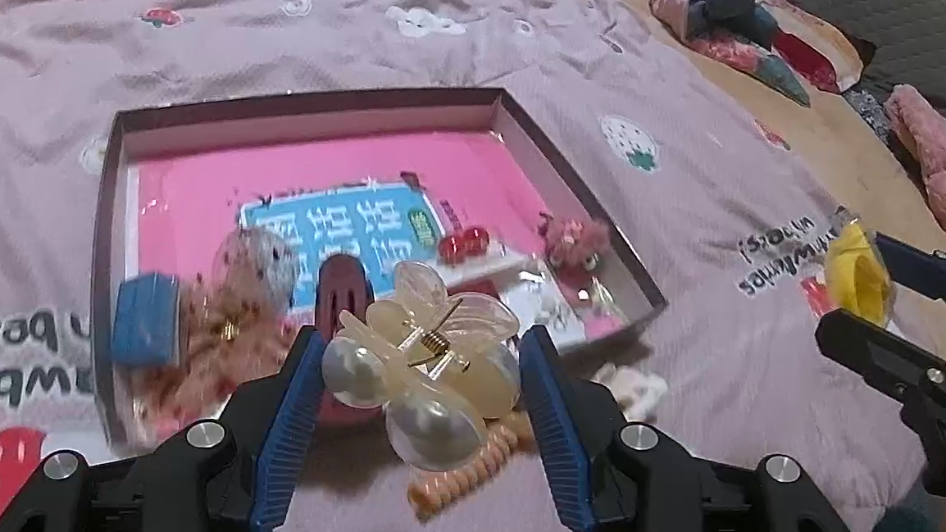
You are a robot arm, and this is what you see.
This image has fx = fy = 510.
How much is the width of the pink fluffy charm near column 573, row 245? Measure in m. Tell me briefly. About 0.042 m.
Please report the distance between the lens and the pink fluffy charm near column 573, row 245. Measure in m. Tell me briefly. 0.310 m.
